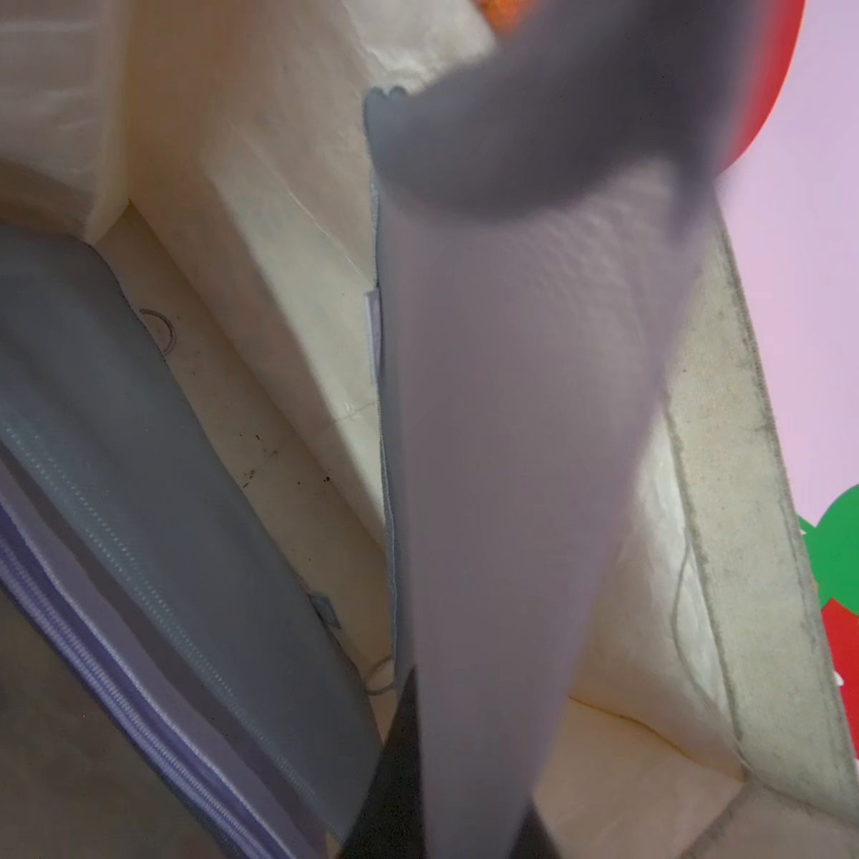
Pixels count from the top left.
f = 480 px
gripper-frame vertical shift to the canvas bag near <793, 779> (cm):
6.5 down
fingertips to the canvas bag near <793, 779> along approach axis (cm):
2.2
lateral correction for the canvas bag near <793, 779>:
right
